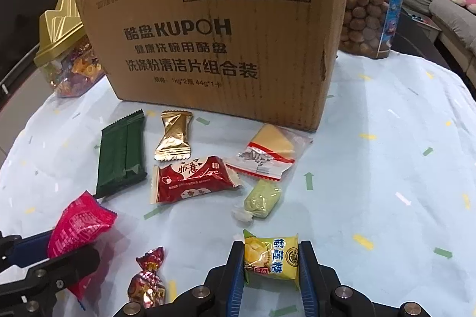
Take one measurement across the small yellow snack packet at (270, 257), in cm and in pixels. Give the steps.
Physical span ≈ 1.9 cm
Edges: (270, 276), (271, 237)
Span in the image = √((271 − 270)² + (276 − 237)²) = 39 px
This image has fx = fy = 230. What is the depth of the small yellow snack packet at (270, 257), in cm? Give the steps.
Distance = focal length × physical span ÷ span in the image = 230 × 1.9 ÷ 39 = 11.2 cm
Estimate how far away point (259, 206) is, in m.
0.148
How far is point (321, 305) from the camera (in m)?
0.071
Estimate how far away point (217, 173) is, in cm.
15.0
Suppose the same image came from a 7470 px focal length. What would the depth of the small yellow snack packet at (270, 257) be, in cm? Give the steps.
Distance = focal length × physical span ÷ span in the image = 7470 × 1.9 ÷ 39 = 363.9 cm
